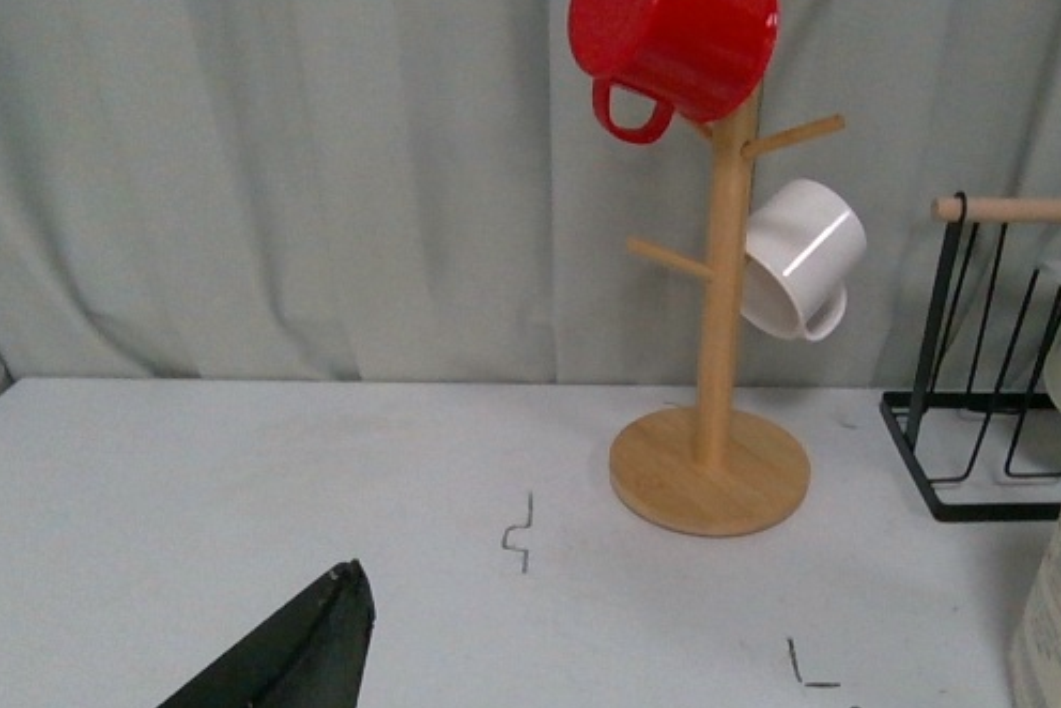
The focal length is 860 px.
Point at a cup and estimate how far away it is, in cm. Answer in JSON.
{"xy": [672, 20], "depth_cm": 34.3}
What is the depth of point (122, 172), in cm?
52.0
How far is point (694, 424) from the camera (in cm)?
52.6
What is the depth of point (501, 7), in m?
0.470
